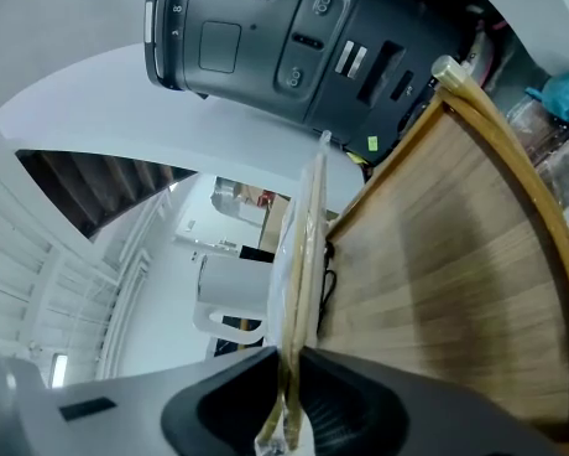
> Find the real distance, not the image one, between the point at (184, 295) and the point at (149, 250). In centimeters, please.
About 117.0 centimeters.
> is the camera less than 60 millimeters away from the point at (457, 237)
Nope.
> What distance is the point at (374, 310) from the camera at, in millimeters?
About 197 millimeters.
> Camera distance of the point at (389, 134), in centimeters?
About 58.5 centimeters.
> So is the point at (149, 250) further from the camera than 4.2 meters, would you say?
Nope.
